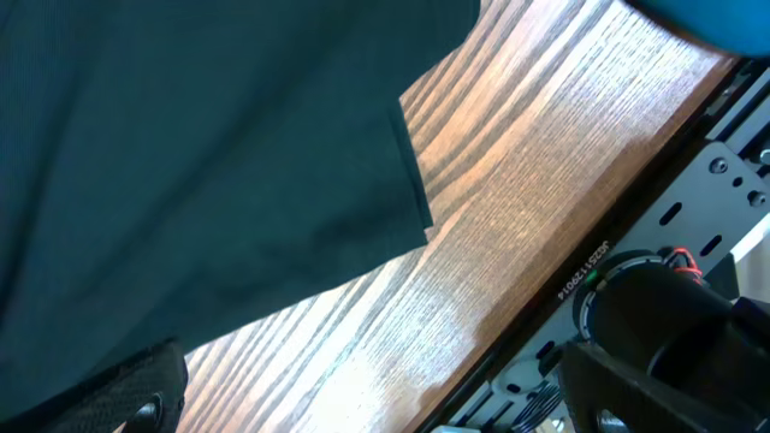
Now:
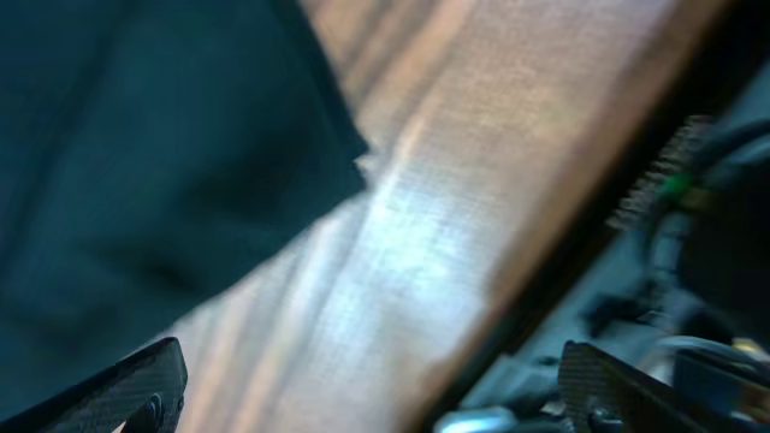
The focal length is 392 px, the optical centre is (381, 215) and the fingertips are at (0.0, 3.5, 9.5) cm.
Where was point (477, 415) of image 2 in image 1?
[459, 429]
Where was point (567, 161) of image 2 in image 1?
[538, 255]
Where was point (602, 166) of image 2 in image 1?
[559, 261]
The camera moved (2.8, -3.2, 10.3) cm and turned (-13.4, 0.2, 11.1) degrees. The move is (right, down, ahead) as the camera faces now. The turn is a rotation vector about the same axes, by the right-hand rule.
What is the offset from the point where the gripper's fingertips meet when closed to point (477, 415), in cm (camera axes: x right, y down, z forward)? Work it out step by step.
Match in image 1: (459, 429)
Lens distortion: small
Without the rotation = (459, 429) rotated by (13.4, -0.2, -11.1) degrees = (479, 306)
Parallax in y = 306 - 415 = -109 px
Pixels from centre = 306 - 215 = 91 px
Depth = (focal length × move down - pixels from centre × move ahead) / parallax = (392 × (-3.2) - 91 × 10.3) / (-109) = (-1254.4 - 937.3) / (-109) = -2191.7 / (-109) = 20.1 cm
Right of the camera ≈ 5.0 cm
Down from the camera ≈ 10.4 cm
From the fingertips = (right, down, depth) - fingertips = (5.0, 10.4, 20.1) - (0.0, 3.5, 9.5) = (5.0, 6.9, 10.6) cm
Between the fingers? no
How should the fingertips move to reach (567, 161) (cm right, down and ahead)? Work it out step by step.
Match in image 1: (538, 255)
Lens distortion: small
Without the rotation = (538, 255) rotated by (13.4, -0.2, -11.1) degrees = (534, 132)
Parallax in x = 534 - 567 = -33 px
Pixels from centre = 534 - 381 = 153 px
Depth = (focal length × move right - pixels from centre × move ahead) / parallax = (392 × 2.8 - 153 × 10.3) / (-33) = (1097.6 - 1575.9) / (-33) = -478.3 / (-33) = 14.5 cm
Right of the camera = (x - centre x) × depth / focal length = (567 - 381) × 14.5 / 392 = 6.9 cm
Down from the camera = (y - centre y) × depth / focal length = (161 - 215) × 14.5 / 392 = -2.0 cm
From the fingertips = (right, down, depth) - fingertips = (6.9, -2.0, 14.5) - (0.0, 3.5, 9.5) = (6.9, -5.5, 5.0) cm
Between the fingers? no
